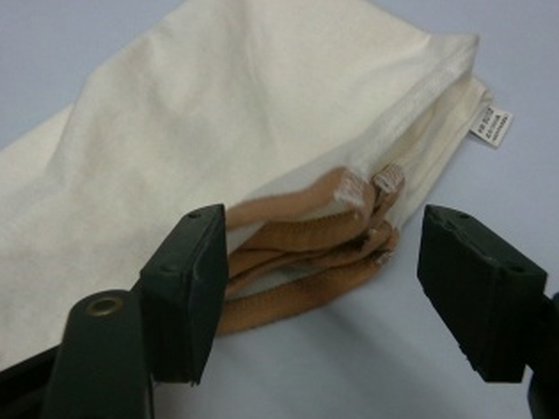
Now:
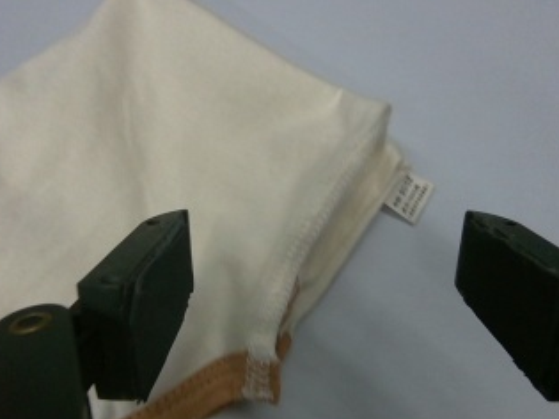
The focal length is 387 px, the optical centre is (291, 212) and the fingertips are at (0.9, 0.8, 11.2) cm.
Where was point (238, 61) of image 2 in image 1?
[339, 10]
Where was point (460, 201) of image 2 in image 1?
[535, 129]
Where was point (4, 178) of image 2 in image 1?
[165, 103]
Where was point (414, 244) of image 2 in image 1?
[495, 164]
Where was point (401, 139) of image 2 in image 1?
[486, 74]
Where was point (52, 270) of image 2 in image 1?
[205, 177]
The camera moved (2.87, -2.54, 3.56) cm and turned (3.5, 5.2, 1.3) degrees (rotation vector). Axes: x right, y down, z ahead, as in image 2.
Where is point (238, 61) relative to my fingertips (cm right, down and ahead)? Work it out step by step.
Same point in image 1: (339, 10)
Lens distortion: small
Without the rotation = (339, 10) rotated by (-3.5, -5.2, -1.3) degrees = (299, 40)
Shift in x = 299 - 238 = 61 px
Pixels from centre = 299 - 291 = 8 px
Depth = (focal length * move right - pixels from centre * move ahead) / shift = (387 * 2.87 - 8 * 3.56) / 61 = (1110.69 - 28.48) / 61 = 1082.21 / 61 = 17.7 cm
Right of the camera = (x - centre x) * depth / focal length = (238 - 291) * 17.7 / 387 = -2.4 cm
Down from the camera = (y - centre y) * depth / focal length = (61 - 212) * 17.7 / 387 = -6.9 cm
Offset = (right, down, depth) - fingertips = (-2.4, -6.9, 17.7) - (0.9, 0.8, 11.2) = (-3.3, -7.7, 6.5) cm
Between the fingers? no
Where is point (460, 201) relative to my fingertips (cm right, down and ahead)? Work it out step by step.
Same point in image 1: (535, 129)
Lens distortion: small
Without the rotation = (535, 129) rotated by (-3.5, -5.2, -1.3) degrees = (485, 152)
Shift in y = 152 - 201 = -49 px
Pixels from centre = 152 - 212 = -60 px
Depth = (focal length * move down - pixels from centre * move ahead) / shift = (387 * (-2.54) - (-60) * 3.56) / (-49) = (-982.98 - (-213.6)) / (-49) = -769.38 / (-49) = 15.7 cm
Right of the camera = (x - centre x) * depth / focal length = (460 - 291) * 15.7 / 387 = 6.9 cm
Down from the camera = (y - centre y) * depth / focal length = (201 - 212) * 15.7 / 387 = -0.4 cm
Offset = (right, down, depth) - fingertips = (6.9, -0.4, 15.7) - (0.9, 0.8, 11.2) = (6.0, -1.2, 4.5) cm
Between the fingers? no
